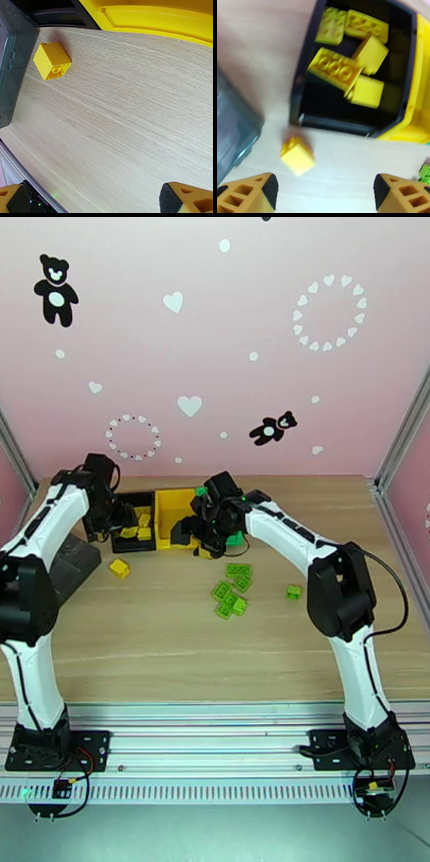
In the wrist camera view, aligning the jaws with the yellow bin at (161, 19) takes a move of 0.05 m right and 0.08 m up.
The axial distance from the jaws to the yellow bin at (161, 19) is 0.08 m.
